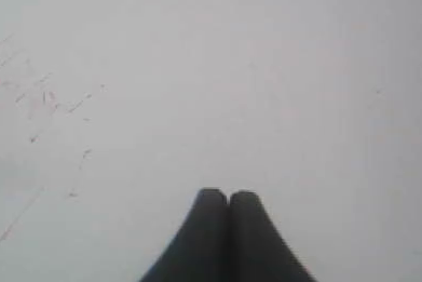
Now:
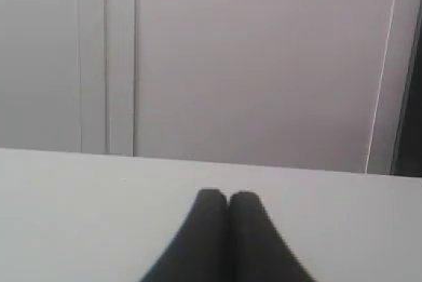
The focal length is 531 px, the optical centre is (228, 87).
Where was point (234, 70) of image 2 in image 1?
out of view
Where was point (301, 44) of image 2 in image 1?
out of view
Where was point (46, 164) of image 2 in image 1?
out of view
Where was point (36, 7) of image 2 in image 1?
out of view
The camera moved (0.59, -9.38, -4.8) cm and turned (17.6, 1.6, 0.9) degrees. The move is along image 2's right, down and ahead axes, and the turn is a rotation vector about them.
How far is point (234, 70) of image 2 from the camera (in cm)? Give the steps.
Match in image 1: out of view, so can't triangulate
Depth: about 98.2 cm
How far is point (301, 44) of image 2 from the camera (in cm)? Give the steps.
Match in image 1: out of view, so can't triangulate
Depth: about 95.7 cm
